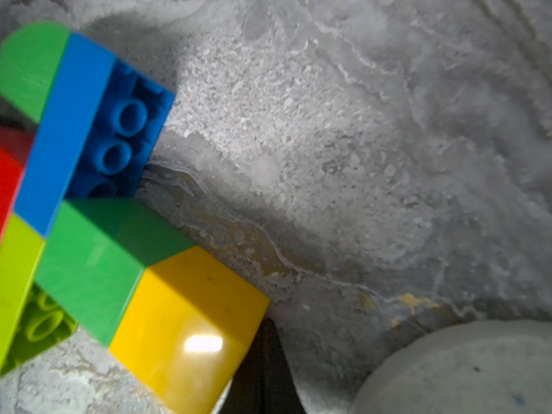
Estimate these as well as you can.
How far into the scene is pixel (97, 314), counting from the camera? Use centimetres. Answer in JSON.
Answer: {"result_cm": 7.4}
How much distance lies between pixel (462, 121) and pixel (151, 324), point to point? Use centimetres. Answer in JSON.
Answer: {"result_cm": 11.9}
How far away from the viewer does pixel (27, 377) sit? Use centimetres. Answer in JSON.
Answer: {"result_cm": 12.5}
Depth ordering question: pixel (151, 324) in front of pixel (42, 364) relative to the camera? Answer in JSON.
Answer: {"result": true}
